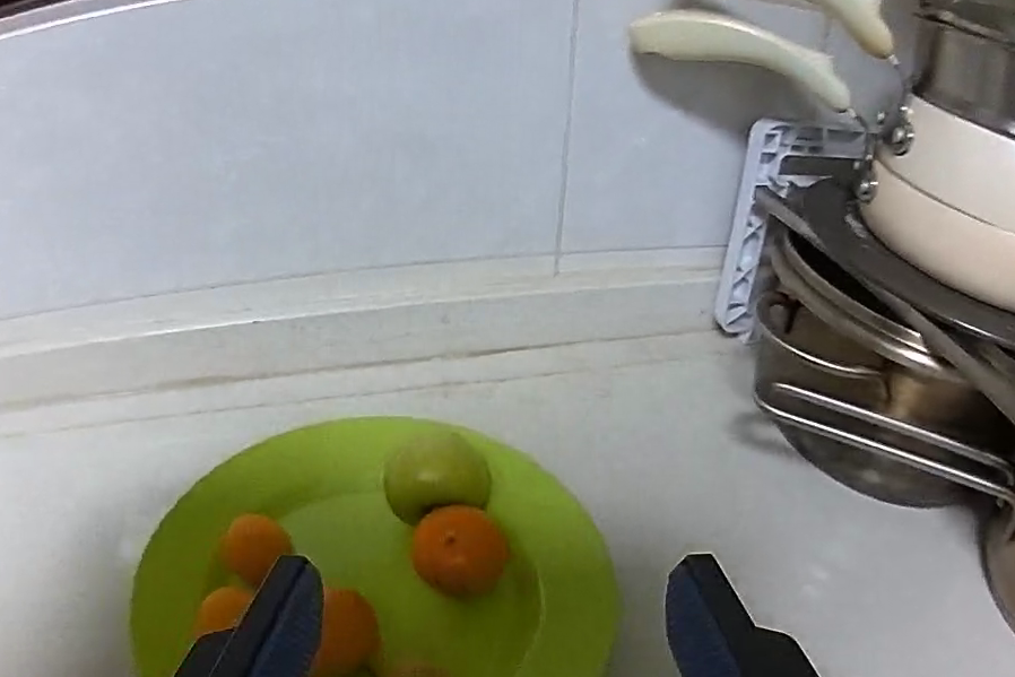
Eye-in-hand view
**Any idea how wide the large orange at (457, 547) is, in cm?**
4.3 cm.

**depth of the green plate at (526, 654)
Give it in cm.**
28.3 cm.

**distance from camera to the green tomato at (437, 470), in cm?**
32.1 cm.

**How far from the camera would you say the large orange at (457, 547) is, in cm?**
29.6 cm.

